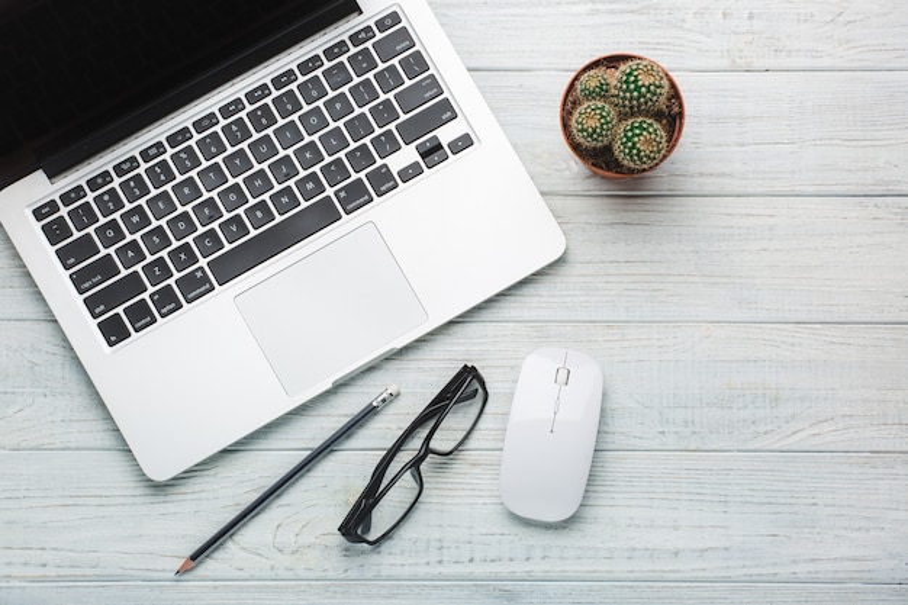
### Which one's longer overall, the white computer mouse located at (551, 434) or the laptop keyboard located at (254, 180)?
laptop keyboard

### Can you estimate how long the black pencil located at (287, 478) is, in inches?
7.5

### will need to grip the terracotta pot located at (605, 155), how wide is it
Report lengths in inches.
3.2

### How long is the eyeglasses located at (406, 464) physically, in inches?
5.5

